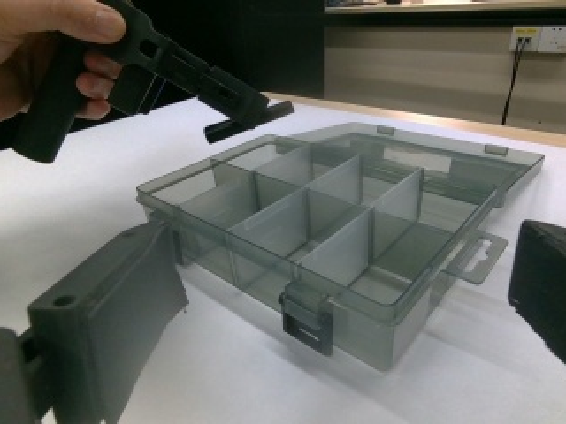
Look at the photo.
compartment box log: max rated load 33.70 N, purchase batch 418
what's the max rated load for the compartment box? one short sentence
The compartment box's max rated load is 33.70 N.

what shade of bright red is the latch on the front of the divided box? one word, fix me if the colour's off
Black

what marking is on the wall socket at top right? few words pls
a yellow label

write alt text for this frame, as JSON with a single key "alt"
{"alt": "A hand holds a dark object beside an open, empty translucent compartment box on a white table."}

How far from the surface at column 428, row 117 is the surface at column 395, row 317 in cm?
45.7 cm

